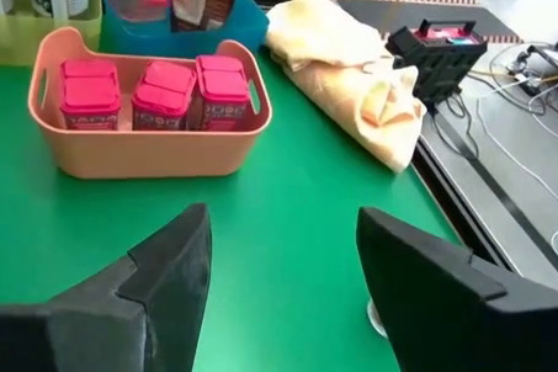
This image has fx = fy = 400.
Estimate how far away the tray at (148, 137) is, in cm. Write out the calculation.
Actual span ≈ 20.4 cm
Edges: (28, 99), (270, 118)
Apparent span = √((270 − 28)² + (118 − 99)²) = 243 px
Depth = focal length × actual span ÷ apparent span = 400 × 20.4 ÷ 243 = 33.6 cm
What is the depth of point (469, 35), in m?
1.93
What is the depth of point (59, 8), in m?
0.42
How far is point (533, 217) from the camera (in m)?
1.78
